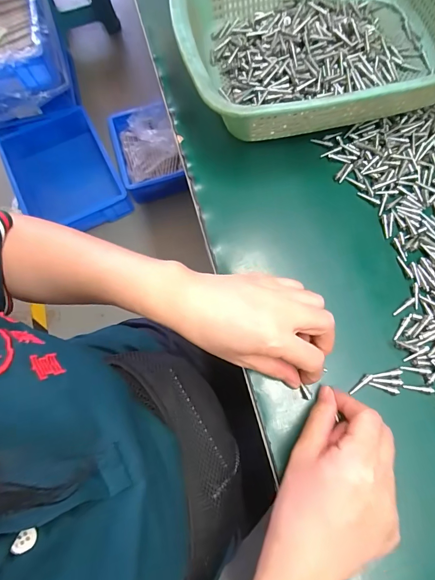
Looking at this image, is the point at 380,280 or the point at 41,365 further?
the point at 380,280

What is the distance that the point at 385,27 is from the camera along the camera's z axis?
357 millimetres

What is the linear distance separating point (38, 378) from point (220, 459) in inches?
8.95

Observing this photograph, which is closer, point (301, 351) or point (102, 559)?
point (102, 559)

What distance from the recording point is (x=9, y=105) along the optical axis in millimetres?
1039

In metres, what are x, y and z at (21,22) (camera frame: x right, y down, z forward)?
(-0.561, -0.774, 0.995)

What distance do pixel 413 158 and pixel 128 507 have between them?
38.0cm

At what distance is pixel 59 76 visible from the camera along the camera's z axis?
3.348ft

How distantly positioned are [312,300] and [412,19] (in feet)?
1.18

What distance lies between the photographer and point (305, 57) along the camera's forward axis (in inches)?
13.01

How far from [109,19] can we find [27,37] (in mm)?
393

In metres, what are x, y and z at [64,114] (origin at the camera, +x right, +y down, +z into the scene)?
(-0.488, -0.568, 1.118)

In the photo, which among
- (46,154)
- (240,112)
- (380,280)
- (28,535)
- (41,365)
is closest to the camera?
(28,535)

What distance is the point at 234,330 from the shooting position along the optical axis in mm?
251

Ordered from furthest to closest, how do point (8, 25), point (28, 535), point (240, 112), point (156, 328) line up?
1. point (8, 25)
2. point (156, 328)
3. point (240, 112)
4. point (28, 535)

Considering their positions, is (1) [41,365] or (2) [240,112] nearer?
(1) [41,365]

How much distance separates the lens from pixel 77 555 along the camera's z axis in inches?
7.18

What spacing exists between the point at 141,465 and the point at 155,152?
1.05m

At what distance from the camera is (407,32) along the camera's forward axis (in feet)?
1.16

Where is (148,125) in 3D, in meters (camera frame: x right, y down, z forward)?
(-0.218, -0.533, 1.096)

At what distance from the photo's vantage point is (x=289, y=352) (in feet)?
0.81

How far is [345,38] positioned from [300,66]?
55 mm

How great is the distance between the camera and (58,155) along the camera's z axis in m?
1.23
